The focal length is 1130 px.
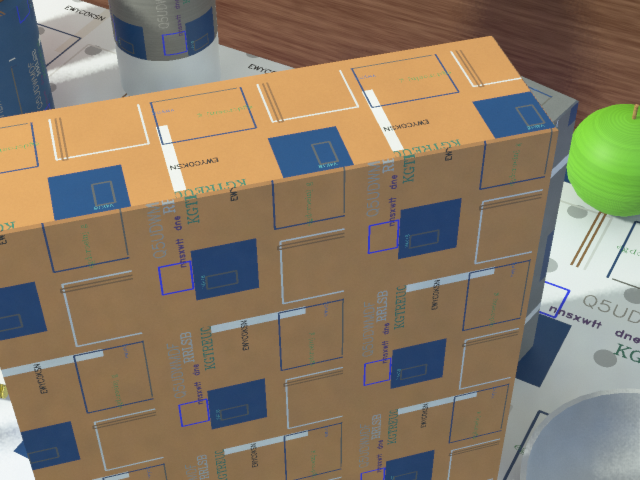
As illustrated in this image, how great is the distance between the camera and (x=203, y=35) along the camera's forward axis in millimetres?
807

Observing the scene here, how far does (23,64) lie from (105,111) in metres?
0.41

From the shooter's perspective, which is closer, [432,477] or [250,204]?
[250,204]

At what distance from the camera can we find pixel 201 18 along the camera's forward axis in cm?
79.7

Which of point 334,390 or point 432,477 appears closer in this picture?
point 334,390

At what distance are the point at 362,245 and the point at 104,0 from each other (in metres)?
0.96

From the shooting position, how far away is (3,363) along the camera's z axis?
35.1cm

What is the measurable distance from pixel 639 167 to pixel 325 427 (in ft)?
1.17

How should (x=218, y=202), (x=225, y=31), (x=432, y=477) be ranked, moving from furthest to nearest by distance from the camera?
(x=225, y=31)
(x=432, y=477)
(x=218, y=202)

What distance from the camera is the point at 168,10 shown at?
2.548 ft

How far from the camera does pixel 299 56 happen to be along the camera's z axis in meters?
1.16

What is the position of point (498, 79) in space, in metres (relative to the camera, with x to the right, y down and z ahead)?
(0.058, -0.052, 0.368)

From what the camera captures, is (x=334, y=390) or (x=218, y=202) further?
(x=334, y=390)

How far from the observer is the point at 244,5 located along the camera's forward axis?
3.780 ft

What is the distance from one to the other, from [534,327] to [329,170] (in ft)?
1.12

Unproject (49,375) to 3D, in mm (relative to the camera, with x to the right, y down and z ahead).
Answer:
(-86, 43, 360)

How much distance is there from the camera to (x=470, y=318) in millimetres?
400

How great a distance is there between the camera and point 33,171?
13.20 inches

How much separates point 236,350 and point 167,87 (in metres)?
0.47

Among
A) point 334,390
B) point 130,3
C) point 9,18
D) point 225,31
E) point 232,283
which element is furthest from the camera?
point 225,31

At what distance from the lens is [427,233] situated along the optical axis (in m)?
0.36

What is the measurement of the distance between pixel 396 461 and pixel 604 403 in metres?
0.19

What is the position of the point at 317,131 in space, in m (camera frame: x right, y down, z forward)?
(-0.001, -0.033, 0.348)
